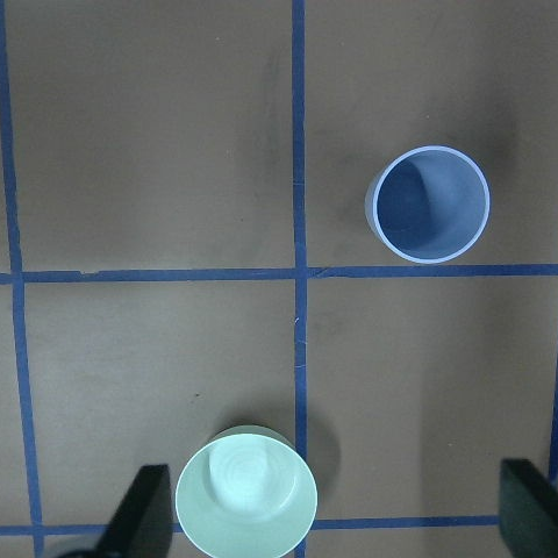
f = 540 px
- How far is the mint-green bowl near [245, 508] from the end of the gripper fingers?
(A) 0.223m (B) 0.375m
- B
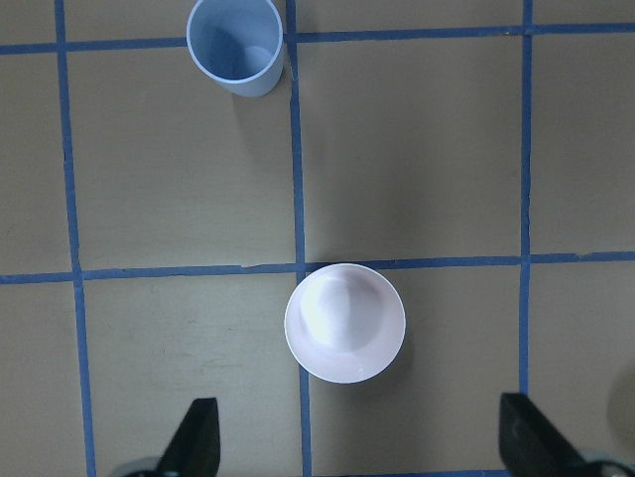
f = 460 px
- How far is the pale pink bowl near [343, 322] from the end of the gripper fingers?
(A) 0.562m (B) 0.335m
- B
